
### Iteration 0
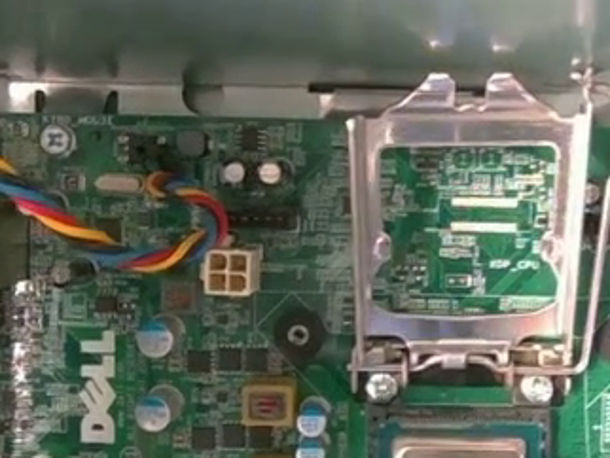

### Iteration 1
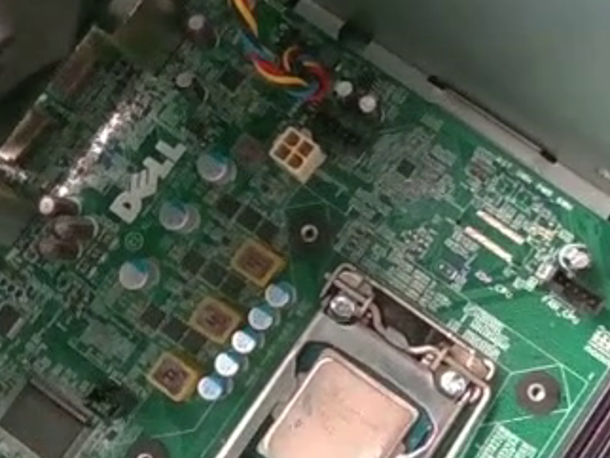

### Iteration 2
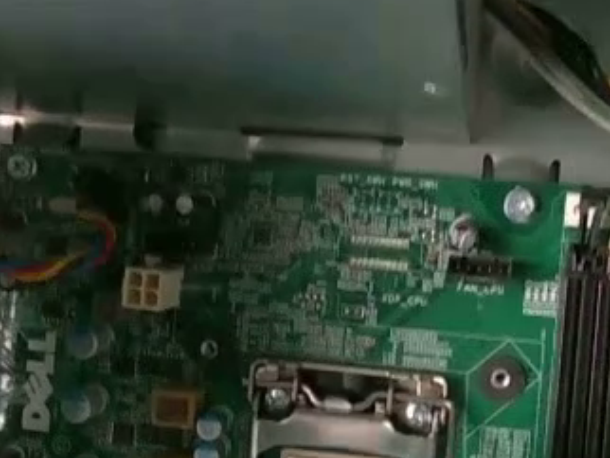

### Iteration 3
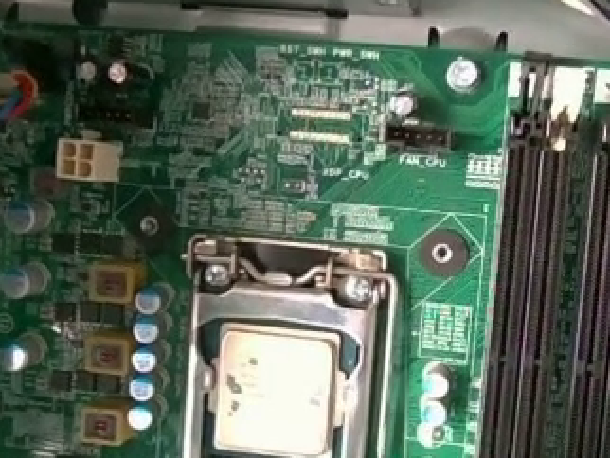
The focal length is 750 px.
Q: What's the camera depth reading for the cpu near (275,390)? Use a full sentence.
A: In camera coordinates, the cpu near (275,390) has a depth of 18.7 cm.
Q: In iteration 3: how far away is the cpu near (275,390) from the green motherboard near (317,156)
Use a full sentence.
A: The real-world distance between the green motherboard near (317,156) and the cpu near (275,390) is approximately 5.9 cm.
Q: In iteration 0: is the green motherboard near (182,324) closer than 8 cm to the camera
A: No
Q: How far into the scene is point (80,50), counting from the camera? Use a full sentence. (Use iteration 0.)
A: Relative to the camera, point (80,50) sits at a depth of 14.6 cm.
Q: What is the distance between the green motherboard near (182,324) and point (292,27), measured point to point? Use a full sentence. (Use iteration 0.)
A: distance from the green motherboard near (182,324) to point (292,27) is roughly 8.5 cm
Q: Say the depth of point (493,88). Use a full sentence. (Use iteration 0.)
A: From the lens, point (493,88) is about 13.7 cm away.
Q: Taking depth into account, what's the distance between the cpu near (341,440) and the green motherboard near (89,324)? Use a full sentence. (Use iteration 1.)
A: The real-world distance between the cpu near (341,440) and the green motherboard near (89,324) is approximately 7.6 cm.
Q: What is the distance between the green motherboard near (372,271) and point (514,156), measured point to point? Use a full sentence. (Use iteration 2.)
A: The vector from the green motherboard near (372,271) to point (514,156) has a length of 4.8 cm.
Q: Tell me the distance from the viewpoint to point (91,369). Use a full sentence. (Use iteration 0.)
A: The camera sees point (91,369) at a depth of 18.1 cm.
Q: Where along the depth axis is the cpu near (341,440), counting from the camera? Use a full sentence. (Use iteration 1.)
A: The distance between the camera and the cpu near (341,440) comes out to 19.4 cm.
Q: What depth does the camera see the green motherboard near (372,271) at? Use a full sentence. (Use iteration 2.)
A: Along the camera's viewing axis, the green motherboard near (372,271) is 19.0 cm out.
